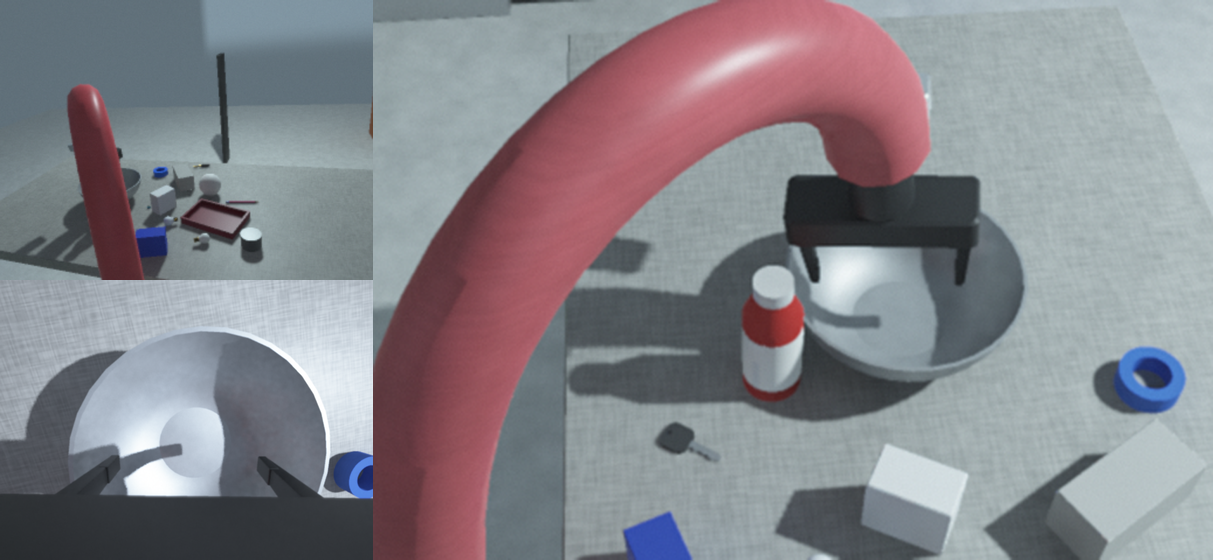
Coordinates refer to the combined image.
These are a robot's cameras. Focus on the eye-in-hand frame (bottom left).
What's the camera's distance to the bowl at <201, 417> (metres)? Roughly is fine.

0.18 metres.

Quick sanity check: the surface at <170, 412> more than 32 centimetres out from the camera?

Nope.

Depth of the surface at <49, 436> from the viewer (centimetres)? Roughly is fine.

17 centimetres.

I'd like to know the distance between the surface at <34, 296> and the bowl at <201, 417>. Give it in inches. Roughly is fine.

7 inches.

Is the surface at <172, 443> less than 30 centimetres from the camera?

Yep.

